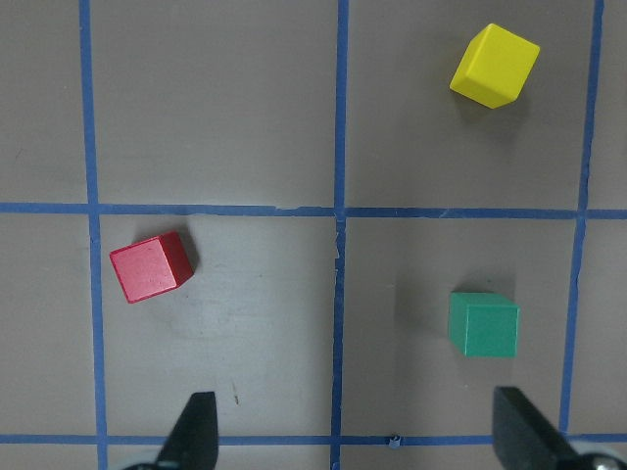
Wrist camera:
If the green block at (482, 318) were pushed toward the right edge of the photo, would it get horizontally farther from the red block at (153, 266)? Yes
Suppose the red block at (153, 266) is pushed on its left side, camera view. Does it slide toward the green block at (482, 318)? Yes
